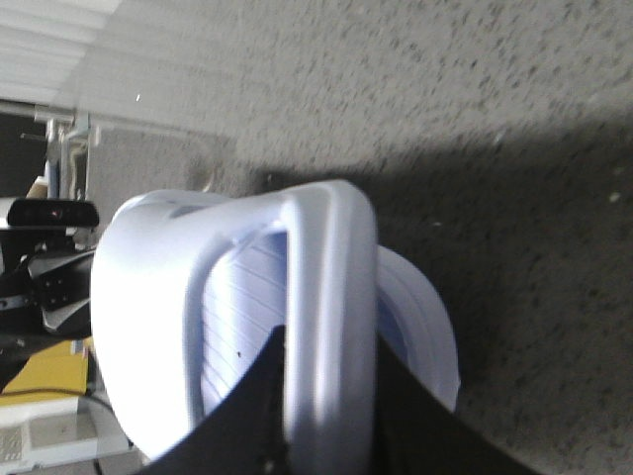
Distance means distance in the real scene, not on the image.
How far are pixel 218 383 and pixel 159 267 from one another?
0.236 ft

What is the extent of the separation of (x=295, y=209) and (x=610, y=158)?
0.104 meters

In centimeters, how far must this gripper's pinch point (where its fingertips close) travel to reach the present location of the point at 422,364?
5.4

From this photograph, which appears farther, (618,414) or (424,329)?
(424,329)

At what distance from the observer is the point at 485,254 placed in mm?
178

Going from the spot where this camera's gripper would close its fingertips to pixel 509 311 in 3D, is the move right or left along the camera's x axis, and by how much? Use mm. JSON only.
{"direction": "right", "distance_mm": 65}

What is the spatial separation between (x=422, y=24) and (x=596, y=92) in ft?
0.289

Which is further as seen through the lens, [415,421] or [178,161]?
[178,161]

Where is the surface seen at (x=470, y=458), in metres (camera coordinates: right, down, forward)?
(0.020, 0.030, 0.063)

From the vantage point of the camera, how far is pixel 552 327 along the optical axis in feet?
0.512

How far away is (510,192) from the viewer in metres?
0.171

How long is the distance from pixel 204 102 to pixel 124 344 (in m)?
0.320

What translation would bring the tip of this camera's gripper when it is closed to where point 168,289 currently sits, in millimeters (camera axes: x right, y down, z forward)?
(-39, -16, 6)

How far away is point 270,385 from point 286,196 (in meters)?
0.039

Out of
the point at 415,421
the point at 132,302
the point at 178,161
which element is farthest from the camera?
the point at 178,161

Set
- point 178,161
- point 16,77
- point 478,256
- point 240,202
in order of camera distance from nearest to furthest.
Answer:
point 240,202 < point 478,256 < point 178,161 < point 16,77

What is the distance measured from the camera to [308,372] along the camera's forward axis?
79 mm

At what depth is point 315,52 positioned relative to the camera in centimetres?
28.6

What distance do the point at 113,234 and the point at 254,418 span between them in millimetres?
136

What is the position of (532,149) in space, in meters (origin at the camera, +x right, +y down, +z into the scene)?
(0.074, -0.026, 0.165)

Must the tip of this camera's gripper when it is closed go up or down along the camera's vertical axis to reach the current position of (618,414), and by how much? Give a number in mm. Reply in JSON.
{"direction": "down", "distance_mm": 21}

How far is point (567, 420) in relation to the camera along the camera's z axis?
0.150 m

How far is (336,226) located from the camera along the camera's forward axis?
8.9 cm

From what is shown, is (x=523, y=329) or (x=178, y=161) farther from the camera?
(x=178, y=161)

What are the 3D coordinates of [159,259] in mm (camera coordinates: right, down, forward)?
(-41, 9, 131)

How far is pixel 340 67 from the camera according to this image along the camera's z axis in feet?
0.864

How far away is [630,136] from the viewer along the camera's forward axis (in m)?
0.140
